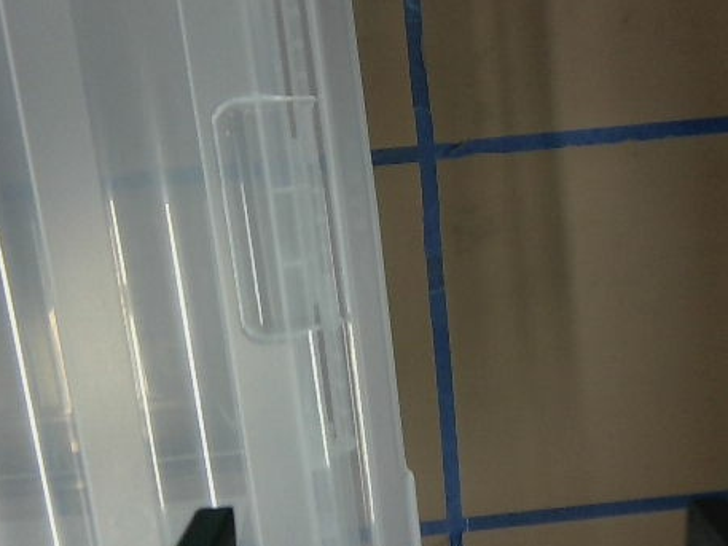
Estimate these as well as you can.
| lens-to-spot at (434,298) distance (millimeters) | 454 |
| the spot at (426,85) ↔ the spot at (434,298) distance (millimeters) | 128 |
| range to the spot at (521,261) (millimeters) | 449 |
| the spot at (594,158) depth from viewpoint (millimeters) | 437 |
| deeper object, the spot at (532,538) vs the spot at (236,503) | spot at (532,538) |
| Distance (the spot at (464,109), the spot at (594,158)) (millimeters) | 84 |
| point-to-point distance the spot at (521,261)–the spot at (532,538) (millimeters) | 184 |
